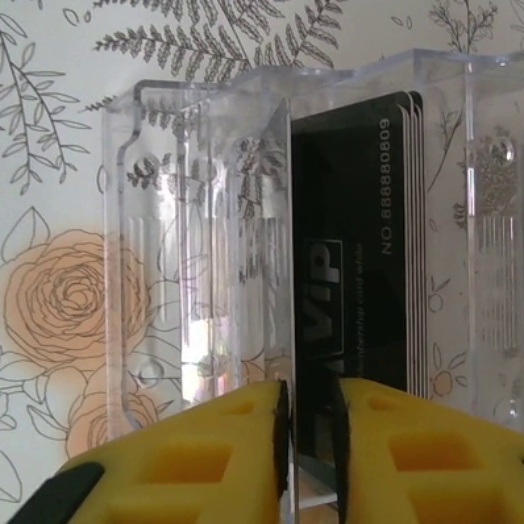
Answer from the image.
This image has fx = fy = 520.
What's the hand-relative offset to the black credit card near <361, 235>?
A: 1.1 cm to the right; 2.2 cm up; 2.5 cm forward
B: 1.1 cm to the right; 2.2 cm down; 2.5 cm forward
Answer: A
